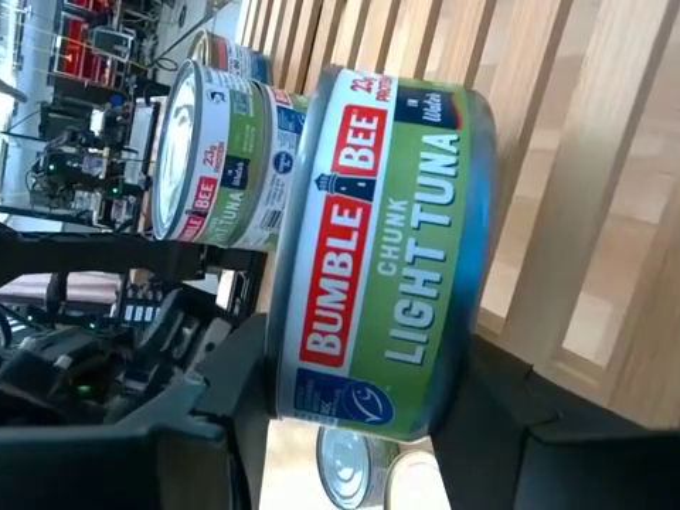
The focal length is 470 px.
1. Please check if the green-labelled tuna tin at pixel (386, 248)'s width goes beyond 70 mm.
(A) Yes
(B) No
(B)
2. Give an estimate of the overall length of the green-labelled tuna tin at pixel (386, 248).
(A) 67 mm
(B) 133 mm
(A)
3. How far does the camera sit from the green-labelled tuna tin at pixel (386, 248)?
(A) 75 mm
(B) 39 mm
(A)
